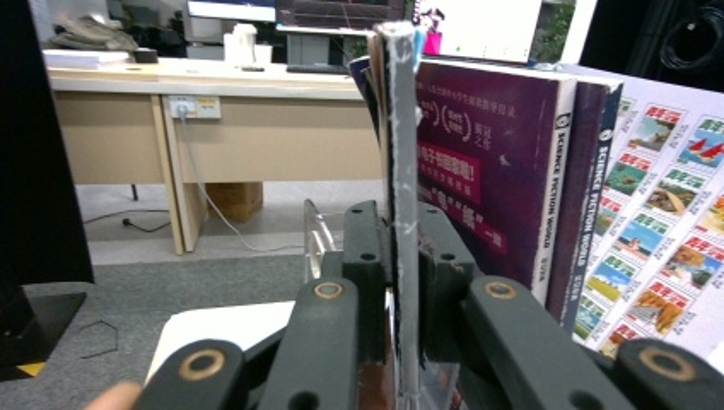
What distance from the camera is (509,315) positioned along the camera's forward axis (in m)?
0.063

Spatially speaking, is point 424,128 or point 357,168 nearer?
point 424,128

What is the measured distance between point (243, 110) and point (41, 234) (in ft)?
2.384

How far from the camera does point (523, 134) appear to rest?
13.4cm

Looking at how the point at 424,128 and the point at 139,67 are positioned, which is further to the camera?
the point at 139,67

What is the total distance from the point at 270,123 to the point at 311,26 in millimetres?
562

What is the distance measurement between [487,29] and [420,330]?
1.965 meters

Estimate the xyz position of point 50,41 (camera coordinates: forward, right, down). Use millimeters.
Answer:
(1336, -1127, -595)

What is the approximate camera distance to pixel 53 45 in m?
1.338

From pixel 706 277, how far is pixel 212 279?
146.9 centimetres

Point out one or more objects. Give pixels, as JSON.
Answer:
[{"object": "clear bookend", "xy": [315, 240]}]

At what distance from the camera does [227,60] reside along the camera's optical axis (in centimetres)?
159.7

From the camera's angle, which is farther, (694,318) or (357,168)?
(357,168)

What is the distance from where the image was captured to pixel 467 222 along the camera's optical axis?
0.622ft

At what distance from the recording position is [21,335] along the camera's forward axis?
43.81 inches

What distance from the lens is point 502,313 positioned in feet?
0.206

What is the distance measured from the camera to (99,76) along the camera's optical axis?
4.028ft

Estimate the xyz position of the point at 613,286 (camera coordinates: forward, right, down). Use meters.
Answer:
(0.266, 0.185, 0.059)
